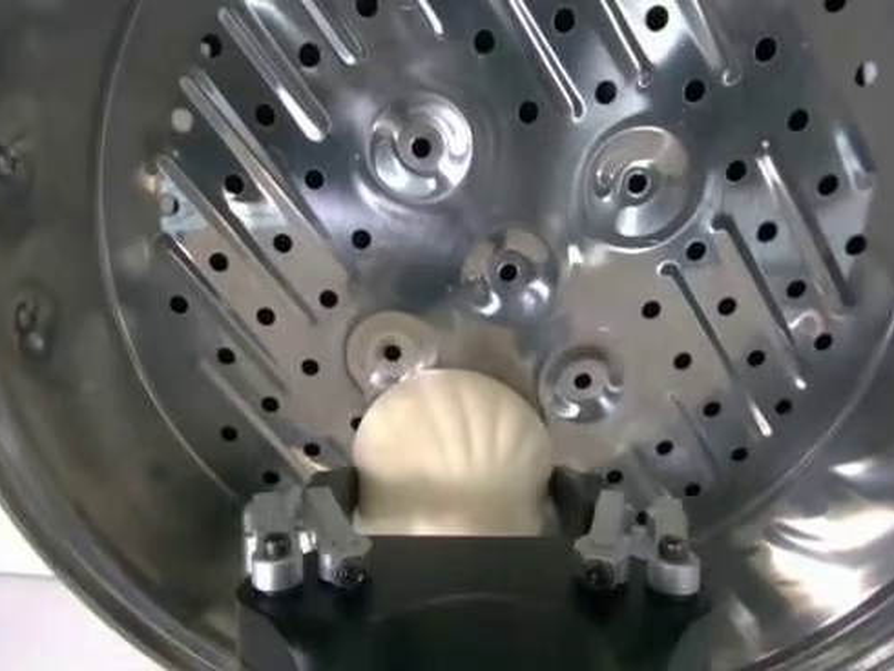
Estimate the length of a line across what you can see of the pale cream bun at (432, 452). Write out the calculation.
Real size ≈ 7.6 cm
Edges: (353, 452), (551, 452)
Apparent size = 551 - 353 = 198 px
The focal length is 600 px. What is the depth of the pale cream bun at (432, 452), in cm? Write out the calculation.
Distance from the camera = focal length × real size / apparent size = 600 × 7.6 / 198 = 23.0 cm
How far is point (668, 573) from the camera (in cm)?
14.5
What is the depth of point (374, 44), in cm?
18.1
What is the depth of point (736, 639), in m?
0.199
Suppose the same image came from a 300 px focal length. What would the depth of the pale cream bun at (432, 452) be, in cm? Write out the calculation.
Distance from the camera = focal length × real size / apparent size = 300 × 7.6 / 198 = 11.5 cm
